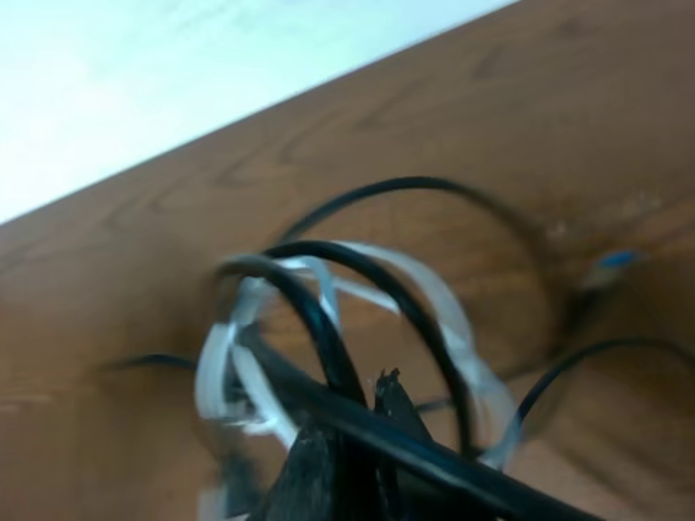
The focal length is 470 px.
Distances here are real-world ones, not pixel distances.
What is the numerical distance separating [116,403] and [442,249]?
1.204 feet

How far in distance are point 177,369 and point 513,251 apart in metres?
0.340

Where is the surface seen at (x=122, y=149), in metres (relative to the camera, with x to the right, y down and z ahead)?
(-0.326, -0.160, 0.676)

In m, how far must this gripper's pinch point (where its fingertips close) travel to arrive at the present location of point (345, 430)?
0.016

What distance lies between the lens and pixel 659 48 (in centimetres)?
41.3

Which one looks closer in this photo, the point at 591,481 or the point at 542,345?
the point at 591,481

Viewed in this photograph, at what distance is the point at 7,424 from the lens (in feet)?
1.776

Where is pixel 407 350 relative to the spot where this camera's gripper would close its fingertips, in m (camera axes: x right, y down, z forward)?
(0.048, 0.038, 0.282)

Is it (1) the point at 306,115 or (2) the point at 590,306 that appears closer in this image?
(2) the point at 590,306

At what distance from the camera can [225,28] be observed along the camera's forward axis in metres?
0.528

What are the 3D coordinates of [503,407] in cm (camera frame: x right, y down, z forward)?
(10.9, 10.3, 32.8)

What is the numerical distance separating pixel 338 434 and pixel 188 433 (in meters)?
0.401

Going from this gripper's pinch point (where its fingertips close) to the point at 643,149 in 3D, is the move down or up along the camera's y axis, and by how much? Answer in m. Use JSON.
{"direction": "up", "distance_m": 0.124}

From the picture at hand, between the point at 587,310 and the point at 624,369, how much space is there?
4.7cm

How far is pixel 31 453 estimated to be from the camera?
1.651 ft

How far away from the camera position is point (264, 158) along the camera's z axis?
22.63 inches

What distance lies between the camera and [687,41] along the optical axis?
1.327 feet

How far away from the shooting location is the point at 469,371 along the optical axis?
349 mm

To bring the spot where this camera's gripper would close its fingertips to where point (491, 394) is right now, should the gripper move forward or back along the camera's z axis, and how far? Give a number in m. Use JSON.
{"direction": "forward", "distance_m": 0.240}

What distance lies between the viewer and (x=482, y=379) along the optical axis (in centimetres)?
34.2

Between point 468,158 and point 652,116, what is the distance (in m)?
0.152

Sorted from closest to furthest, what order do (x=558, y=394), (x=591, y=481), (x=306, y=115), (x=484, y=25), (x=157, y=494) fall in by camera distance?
(x=591, y=481) < (x=558, y=394) < (x=157, y=494) < (x=484, y=25) < (x=306, y=115)

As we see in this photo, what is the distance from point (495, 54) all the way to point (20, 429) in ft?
2.197

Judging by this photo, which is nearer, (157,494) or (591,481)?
(591,481)

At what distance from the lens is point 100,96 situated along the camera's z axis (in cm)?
59.5

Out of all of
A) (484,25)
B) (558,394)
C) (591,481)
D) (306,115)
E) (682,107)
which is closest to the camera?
(591,481)

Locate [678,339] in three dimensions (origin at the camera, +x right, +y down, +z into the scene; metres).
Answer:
(0.215, 0.051, 0.303)
